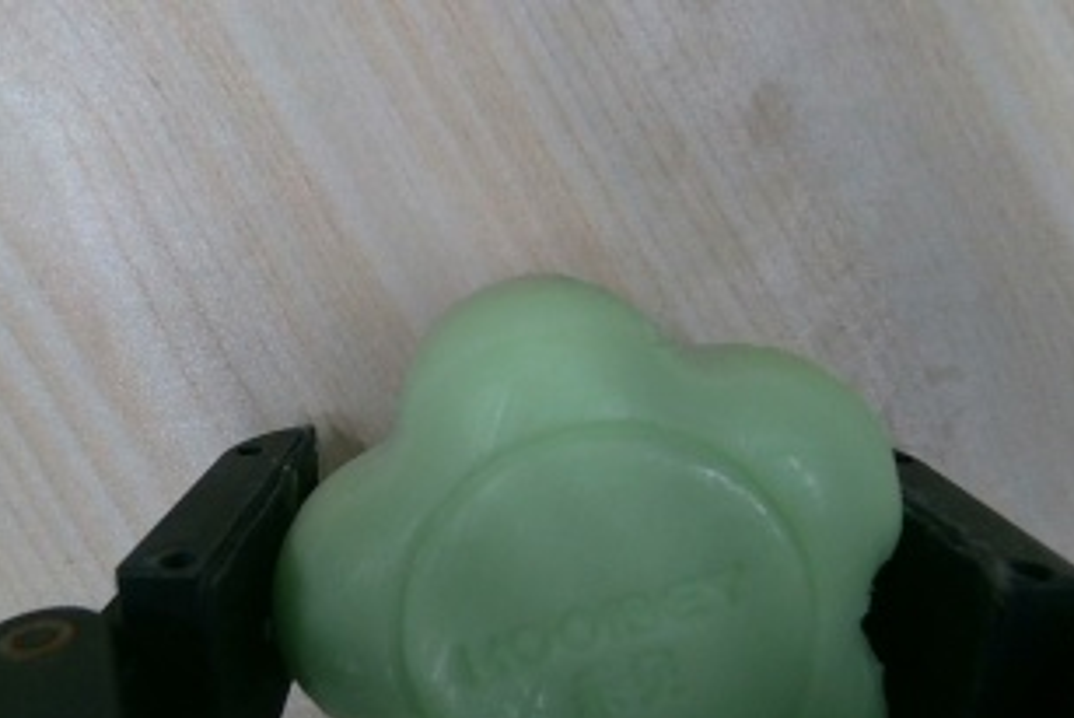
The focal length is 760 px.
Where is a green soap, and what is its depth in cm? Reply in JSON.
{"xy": [575, 572], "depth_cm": 6.4}
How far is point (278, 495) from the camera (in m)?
0.078
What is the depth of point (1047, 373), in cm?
10.3
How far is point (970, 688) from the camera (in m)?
0.067
